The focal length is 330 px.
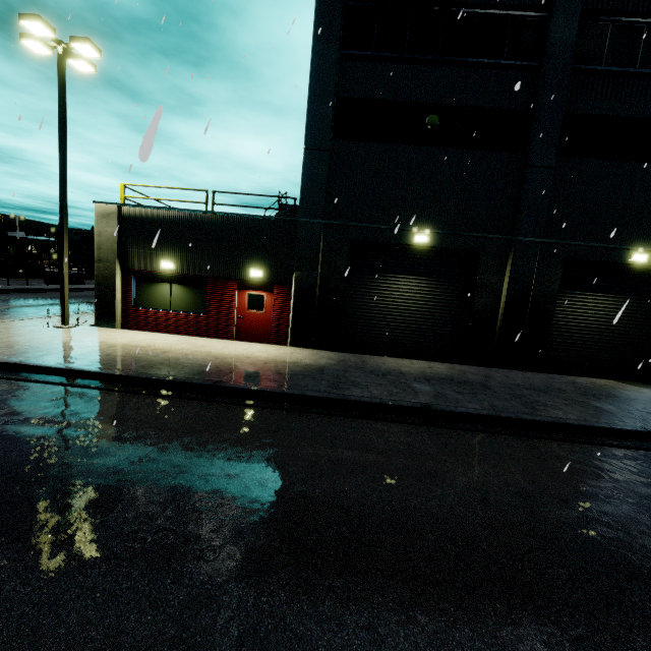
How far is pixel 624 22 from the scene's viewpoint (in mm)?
11133

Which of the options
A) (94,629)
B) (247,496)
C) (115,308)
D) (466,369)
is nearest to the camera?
(94,629)

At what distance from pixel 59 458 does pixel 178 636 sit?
3.54 metres

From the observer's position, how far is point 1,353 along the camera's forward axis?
863 cm

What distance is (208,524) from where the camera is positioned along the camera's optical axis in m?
3.81

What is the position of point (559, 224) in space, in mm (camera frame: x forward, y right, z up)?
(12000, 8644, 3731)

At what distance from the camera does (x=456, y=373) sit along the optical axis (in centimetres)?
1107

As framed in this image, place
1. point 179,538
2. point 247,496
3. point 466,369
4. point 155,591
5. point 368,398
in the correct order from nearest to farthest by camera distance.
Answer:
point 155,591 → point 179,538 → point 247,496 → point 368,398 → point 466,369

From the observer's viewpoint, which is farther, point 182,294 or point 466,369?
point 182,294

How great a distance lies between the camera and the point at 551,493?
506 centimetres

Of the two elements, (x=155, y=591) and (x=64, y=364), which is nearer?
(x=155, y=591)

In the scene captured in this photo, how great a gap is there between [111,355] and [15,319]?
730 cm

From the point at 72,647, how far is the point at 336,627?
6.71 feet

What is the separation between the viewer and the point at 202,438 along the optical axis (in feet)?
18.8

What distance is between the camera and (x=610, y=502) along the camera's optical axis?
196 inches

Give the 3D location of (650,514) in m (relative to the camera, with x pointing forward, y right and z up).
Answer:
(4.79, 4.78, -2.77)

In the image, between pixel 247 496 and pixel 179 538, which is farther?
pixel 247 496

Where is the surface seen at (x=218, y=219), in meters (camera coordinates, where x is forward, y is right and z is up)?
(12.66, -4.17, 4.13)

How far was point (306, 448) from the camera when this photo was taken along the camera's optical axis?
18.9 feet

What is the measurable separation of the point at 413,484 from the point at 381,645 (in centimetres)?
244

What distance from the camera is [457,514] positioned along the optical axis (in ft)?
14.4

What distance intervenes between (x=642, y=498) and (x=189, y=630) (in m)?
6.62

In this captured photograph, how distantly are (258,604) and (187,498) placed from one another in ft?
5.75
